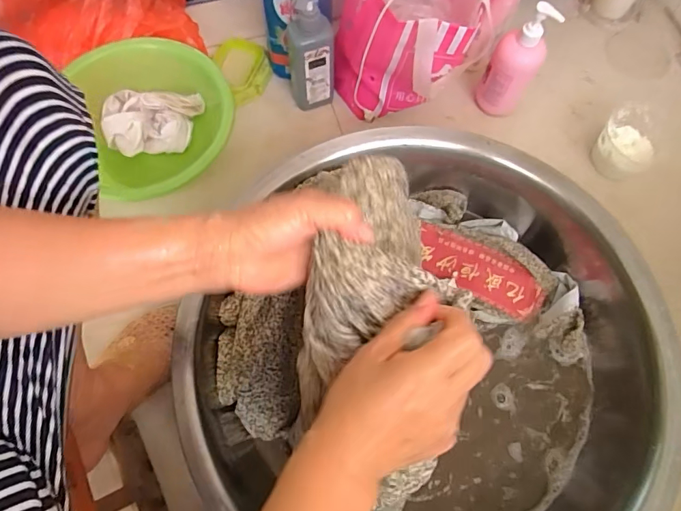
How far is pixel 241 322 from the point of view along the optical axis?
51.5 centimetres

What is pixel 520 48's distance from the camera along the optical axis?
656mm

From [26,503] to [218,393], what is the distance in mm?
239

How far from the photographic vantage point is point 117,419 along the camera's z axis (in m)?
0.550

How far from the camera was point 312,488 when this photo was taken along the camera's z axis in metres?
0.282

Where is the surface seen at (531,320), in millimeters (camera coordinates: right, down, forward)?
(258, 88, 617)

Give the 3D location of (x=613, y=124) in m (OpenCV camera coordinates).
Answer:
(0.435, -0.209, 0.730)

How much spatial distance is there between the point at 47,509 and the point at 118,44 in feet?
2.149

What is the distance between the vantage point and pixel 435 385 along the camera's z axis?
11.08 inches

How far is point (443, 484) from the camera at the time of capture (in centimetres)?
55.0

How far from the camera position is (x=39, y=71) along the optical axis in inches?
14.30

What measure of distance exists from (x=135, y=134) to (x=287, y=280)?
1.568 feet

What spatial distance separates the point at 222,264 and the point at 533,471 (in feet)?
1.525

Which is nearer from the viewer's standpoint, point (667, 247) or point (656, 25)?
point (667, 247)

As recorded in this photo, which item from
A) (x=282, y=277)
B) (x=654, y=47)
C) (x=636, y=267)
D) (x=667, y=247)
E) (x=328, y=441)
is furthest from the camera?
(x=654, y=47)

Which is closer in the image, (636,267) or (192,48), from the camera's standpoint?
(636,267)

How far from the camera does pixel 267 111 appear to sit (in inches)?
31.03

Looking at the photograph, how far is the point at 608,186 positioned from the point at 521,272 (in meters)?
0.254

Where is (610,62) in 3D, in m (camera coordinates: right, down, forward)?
(0.496, -0.354, 0.841)

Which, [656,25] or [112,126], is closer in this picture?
[112,126]

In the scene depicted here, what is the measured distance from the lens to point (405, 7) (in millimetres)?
594

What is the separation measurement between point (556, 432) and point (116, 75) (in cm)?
81.8

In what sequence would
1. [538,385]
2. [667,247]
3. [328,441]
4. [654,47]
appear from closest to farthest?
[328,441], [538,385], [667,247], [654,47]
